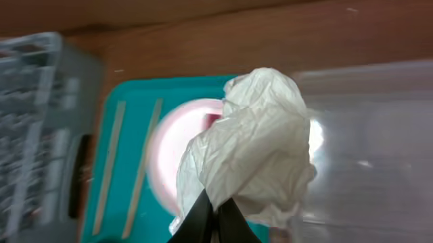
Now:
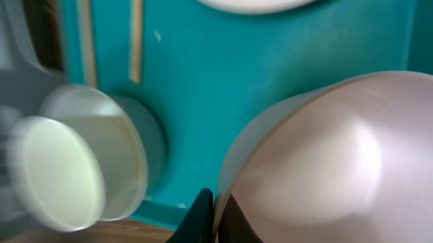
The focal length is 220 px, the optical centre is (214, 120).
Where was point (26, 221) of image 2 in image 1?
out of view
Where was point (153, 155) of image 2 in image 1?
out of view
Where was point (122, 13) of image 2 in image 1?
[126, 198]
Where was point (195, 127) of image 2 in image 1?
out of view
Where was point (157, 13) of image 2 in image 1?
[145, 203]
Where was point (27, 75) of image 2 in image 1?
[58, 224]
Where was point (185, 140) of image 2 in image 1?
out of view
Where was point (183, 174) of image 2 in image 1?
out of view
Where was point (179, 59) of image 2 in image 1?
[152, 230]
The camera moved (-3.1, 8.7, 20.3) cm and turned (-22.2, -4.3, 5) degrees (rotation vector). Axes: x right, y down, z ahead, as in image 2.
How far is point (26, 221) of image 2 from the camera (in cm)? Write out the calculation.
In image 1: out of view, so can't triangulate
Depth ≈ 22.3 cm
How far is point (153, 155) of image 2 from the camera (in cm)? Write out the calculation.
In image 1: out of view, so can't triangulate
Depth ≈ 18.8 cm
